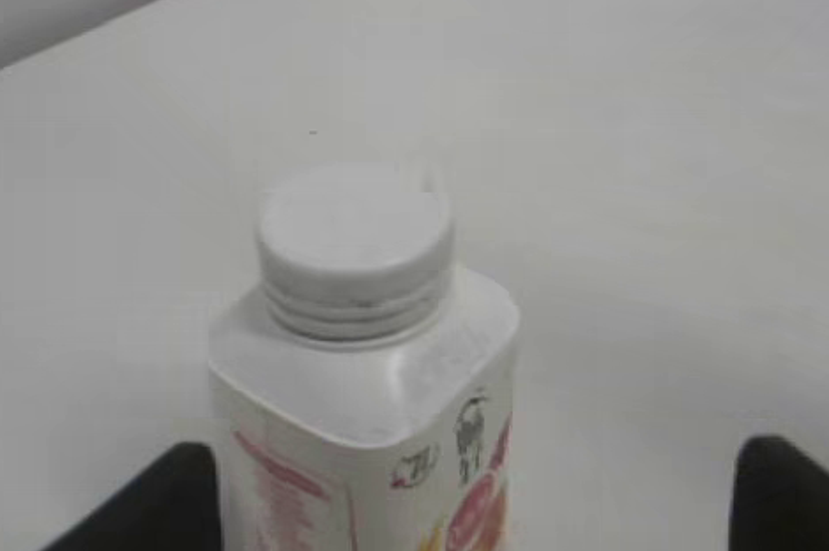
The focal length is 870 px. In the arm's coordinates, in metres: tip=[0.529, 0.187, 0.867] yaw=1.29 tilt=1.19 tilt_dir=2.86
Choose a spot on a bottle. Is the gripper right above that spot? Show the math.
Bottle: pixel (377, 486)
Spot straight below the gripper: below the picture
Gap right in the picture ≈ -0.018 m
Gap up in the picture ≈ 0.031 m
Picture right, in the arm's axes = (cos(yaw), sin(yaw)) = (cos(1.29), sin(1.29)) = (0.277, 0.961)
Picture up, in the arm's axes = (-sin(yaw), cos(yaw)) = (-0.961, 0.277)
Move = gap right · picture right + gap up · picture up = -0.018 · (0.277, 0.961) + 0.031 · (-0.961, 0.277) = (-0.035, -0.009) m
Target = tip + move = (0.529, 0.187) + (-0.035, -0.009) = (0.494, 0.178) m
Distance to move = √((-0.035)² + (-0.009)²) = 0.036 m
Lined up (within 0.02 m)? 0.036 ≥ 0.02, so no
